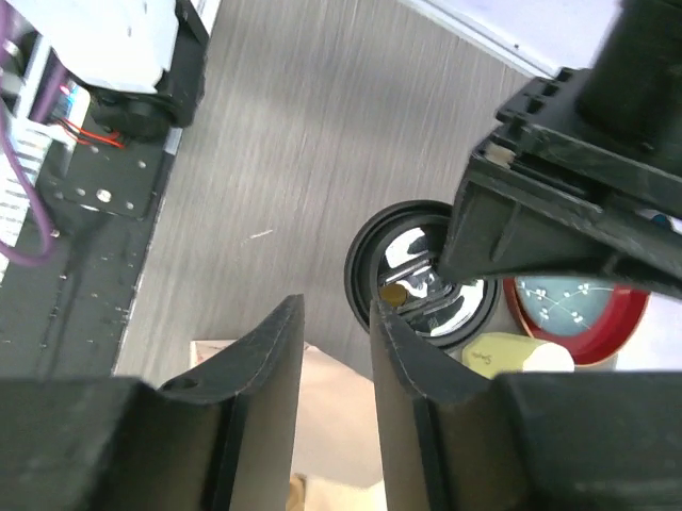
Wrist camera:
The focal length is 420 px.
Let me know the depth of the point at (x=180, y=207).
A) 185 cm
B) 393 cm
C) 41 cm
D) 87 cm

C)

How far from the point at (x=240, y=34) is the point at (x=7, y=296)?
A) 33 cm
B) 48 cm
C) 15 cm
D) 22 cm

A)

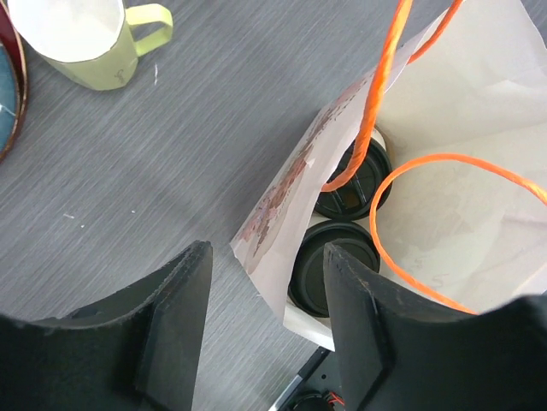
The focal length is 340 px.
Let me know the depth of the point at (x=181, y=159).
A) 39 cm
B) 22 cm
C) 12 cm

A)

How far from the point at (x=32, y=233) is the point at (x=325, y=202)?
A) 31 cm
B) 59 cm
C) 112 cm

A)

